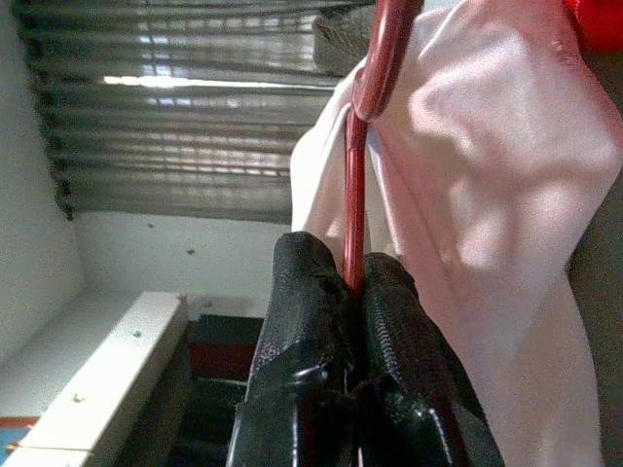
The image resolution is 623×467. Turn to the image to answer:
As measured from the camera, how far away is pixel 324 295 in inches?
2.76

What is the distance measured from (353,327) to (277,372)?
1.9 cm

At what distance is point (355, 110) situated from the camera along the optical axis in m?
0.083

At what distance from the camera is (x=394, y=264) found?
89mm

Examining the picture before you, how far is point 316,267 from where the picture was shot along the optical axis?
8.0 cm

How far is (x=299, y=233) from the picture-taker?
94 mm

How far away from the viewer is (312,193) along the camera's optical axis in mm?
110

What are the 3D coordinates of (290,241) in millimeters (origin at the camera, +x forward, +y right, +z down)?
(91, -4, 3)

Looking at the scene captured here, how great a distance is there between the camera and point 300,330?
6.2 cm

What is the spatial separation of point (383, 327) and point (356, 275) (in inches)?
0.66

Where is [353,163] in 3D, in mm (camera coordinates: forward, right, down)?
(89, 10, -15)

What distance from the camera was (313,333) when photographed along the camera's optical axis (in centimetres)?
6.1

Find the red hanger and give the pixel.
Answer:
[356, 185]
